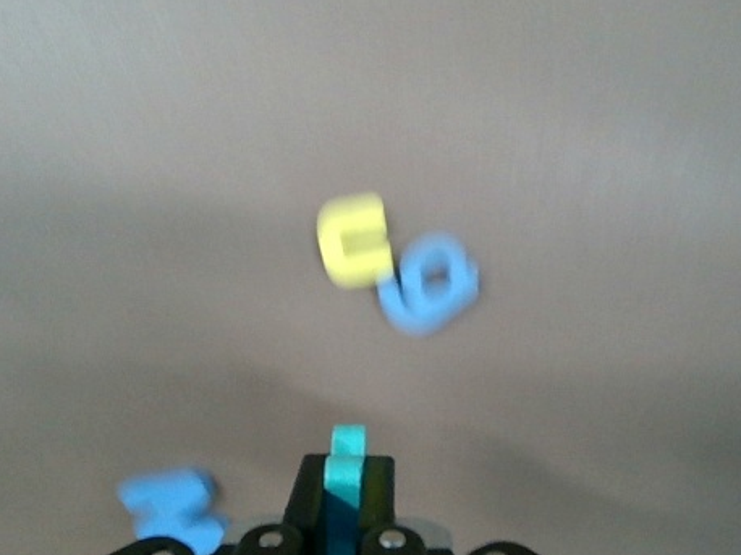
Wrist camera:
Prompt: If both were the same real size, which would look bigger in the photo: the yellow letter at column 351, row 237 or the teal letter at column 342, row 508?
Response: The teal letter.

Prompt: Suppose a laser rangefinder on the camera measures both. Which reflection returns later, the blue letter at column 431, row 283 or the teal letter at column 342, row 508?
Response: The blue letter.

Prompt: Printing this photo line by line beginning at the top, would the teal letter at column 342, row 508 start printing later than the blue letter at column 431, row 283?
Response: Yes.

